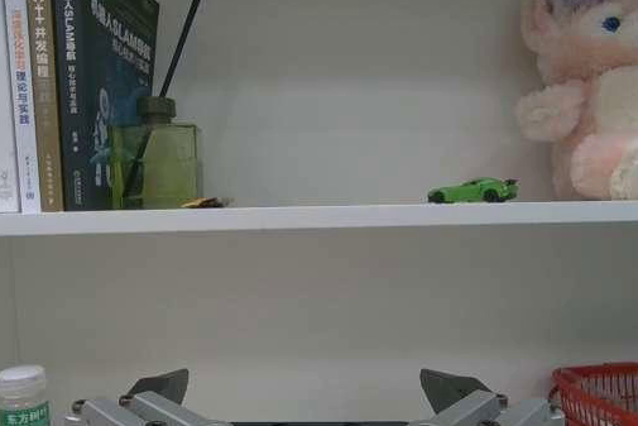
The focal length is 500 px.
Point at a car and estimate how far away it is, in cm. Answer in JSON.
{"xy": [474, 190], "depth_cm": 46.9}
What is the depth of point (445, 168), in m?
0.665
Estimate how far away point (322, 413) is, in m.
0.693
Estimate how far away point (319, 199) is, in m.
0.659
